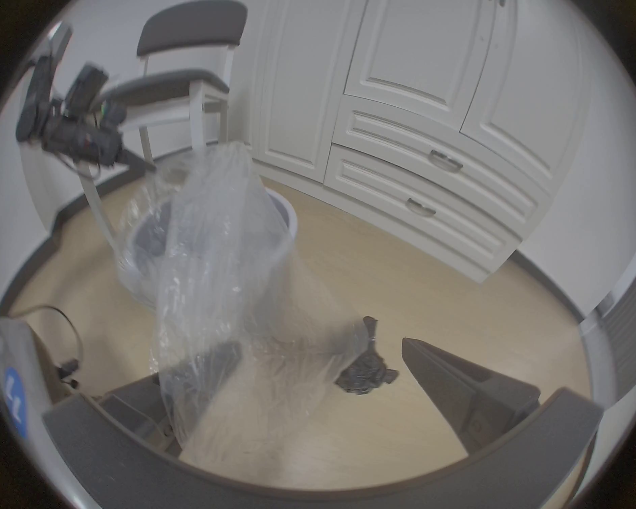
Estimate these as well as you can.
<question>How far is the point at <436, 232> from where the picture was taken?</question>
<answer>58.0 cm.</answer>
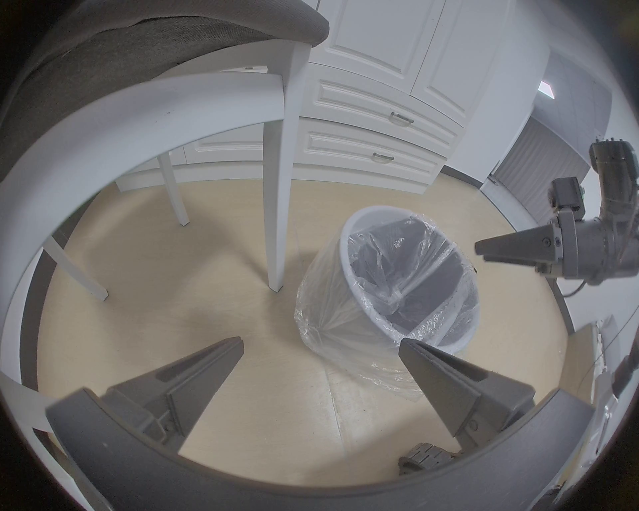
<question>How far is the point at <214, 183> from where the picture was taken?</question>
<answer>60.1 cm.</answer>
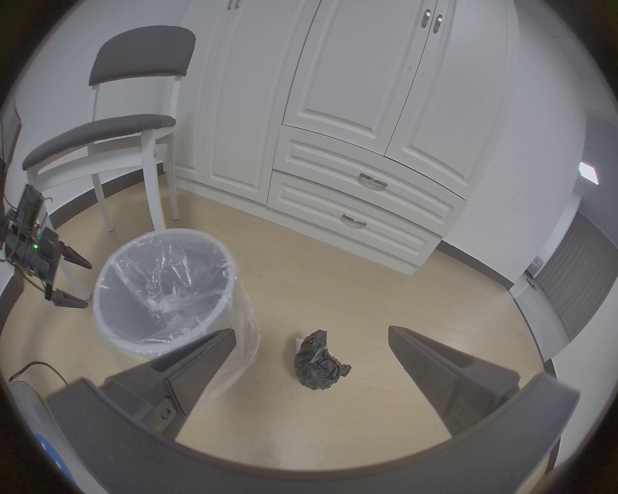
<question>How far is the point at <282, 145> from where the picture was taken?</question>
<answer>58.5 cm.</answer>
